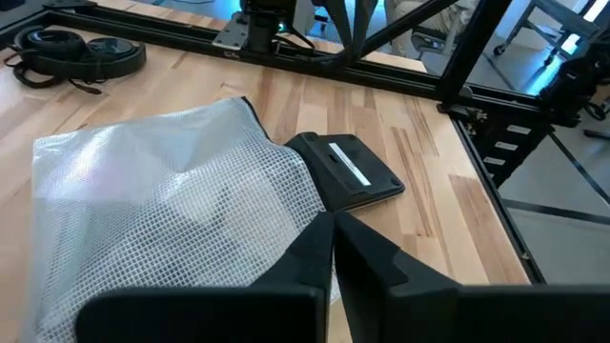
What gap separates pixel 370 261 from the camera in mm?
68

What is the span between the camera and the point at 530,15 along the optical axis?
3.589 m

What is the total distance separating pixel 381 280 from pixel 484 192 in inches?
17.07

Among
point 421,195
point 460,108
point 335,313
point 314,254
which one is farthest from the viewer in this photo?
point 460,108

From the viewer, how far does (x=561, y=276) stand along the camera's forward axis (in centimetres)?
150.7

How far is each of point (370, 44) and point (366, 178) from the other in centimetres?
29.1

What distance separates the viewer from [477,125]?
615 mm

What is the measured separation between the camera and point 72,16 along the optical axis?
1.758 feet

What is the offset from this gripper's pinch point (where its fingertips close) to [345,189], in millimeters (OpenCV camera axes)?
(31, -3, 226)

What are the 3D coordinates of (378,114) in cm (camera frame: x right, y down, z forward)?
(12.1, -10.1, 52.3)

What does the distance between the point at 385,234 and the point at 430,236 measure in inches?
2.16

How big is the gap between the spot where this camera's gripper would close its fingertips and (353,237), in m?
0.029

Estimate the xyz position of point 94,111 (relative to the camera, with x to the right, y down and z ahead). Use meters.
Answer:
(-0.276, -0.081, 0.398)

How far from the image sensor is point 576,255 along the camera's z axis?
5.339ft

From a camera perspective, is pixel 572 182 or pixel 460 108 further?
pixel 572 182

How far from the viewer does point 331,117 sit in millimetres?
492

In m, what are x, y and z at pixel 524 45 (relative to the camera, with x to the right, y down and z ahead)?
(2.654, -1.575, 3.725)

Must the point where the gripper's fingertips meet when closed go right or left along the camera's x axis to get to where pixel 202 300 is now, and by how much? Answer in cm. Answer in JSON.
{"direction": "left", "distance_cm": 2.2}

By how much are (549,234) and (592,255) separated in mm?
219

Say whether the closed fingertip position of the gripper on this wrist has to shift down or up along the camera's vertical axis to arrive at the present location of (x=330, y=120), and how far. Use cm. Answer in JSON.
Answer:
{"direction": "up", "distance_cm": 10.3}

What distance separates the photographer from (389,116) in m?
0.527

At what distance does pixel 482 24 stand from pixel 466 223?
1.103 ft

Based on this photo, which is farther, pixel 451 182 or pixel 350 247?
pixel 451 182

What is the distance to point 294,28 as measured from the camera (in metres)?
0.559

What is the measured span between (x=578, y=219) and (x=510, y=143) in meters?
1.755

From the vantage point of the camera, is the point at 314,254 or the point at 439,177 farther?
the point at 439,177

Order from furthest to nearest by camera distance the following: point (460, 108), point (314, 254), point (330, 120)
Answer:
point (460, 108), point (330, 120), point (314, 254)
